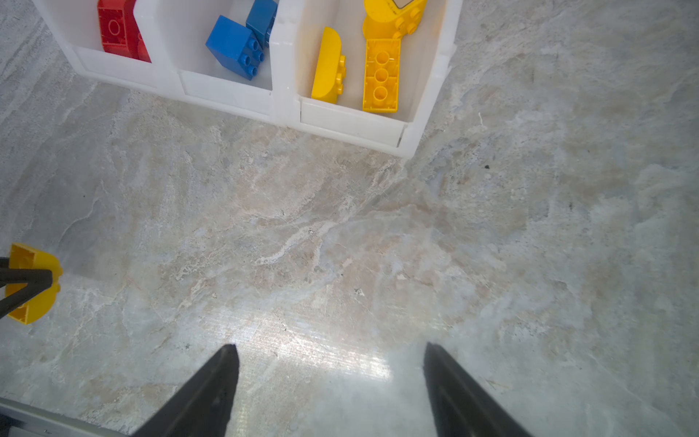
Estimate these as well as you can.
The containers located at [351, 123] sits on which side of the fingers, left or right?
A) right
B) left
A)
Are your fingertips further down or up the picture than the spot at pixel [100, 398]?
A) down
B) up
B)
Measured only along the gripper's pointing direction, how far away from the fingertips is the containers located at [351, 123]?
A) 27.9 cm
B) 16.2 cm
B)
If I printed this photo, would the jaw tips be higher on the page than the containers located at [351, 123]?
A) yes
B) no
B)
